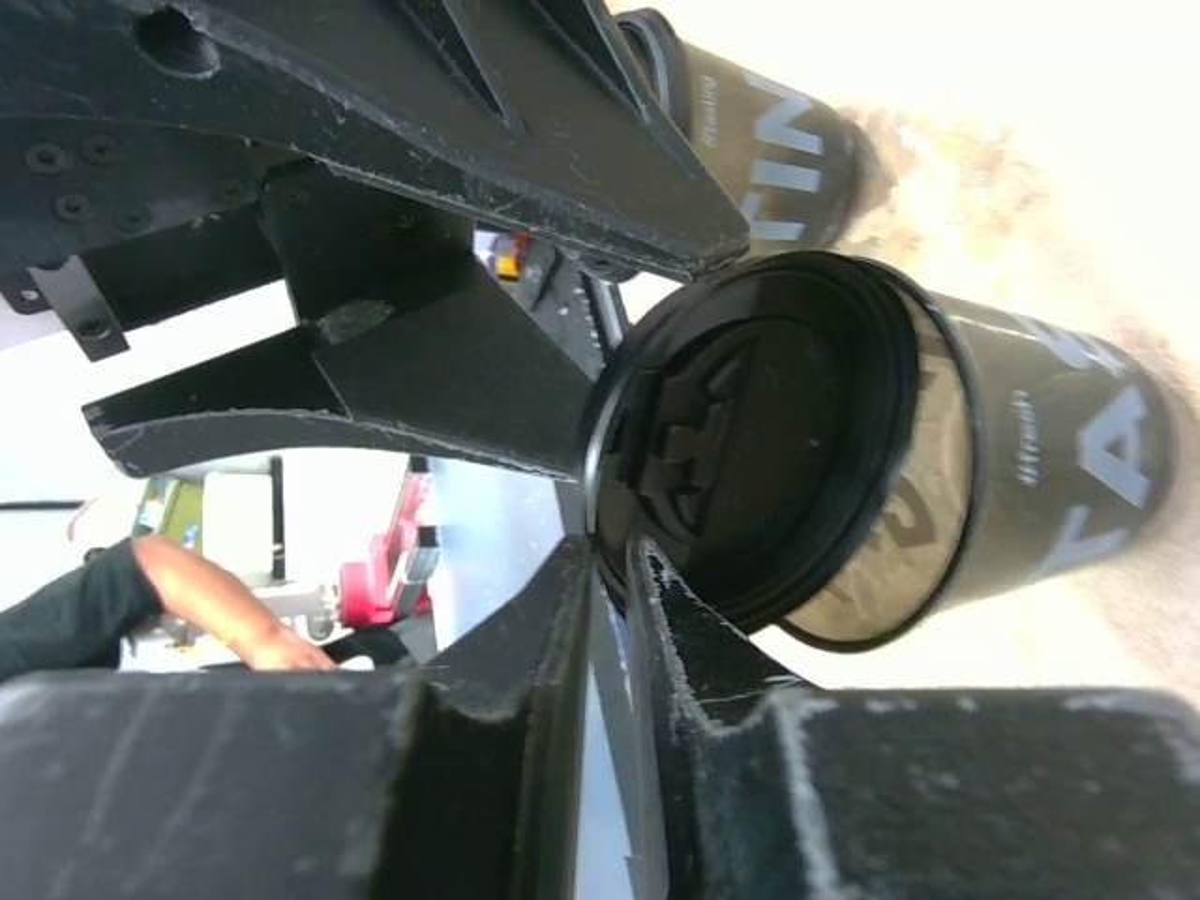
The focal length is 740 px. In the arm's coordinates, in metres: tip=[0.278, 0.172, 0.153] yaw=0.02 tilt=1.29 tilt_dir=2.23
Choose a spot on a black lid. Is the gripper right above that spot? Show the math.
Black lid: at (747, 420)
Where the gripper would land: (608, 550)
Offset right in the picture: about 0.011 m
Offset up in the picture: about 0.026 m
Picture right, in the arm's axes = (cos(yaw), sin(yaw)) = (cos(0.02), sin(0.02)) = (1.000, 0.020)
Picture up, in the arm's axes = (-sin(yaw), cos(yaw)) = (-0.020, 1.000)
Move = offset right * picture right + offset up * picture up = 0.011 * (1.000, 0.020) + 0.026 * (-0.020, 1.000) = (0.010, 0.026) m
Goal = tip + move = (0.278, 0.172) + (0.010, 0.026) = (0.288, 0.198) m
Distance to move = sqrt(0.010^2 + 0.026^2) = 0.028 m
Lined up (within 0.02 m)? 0.028 >= 0.02, so no
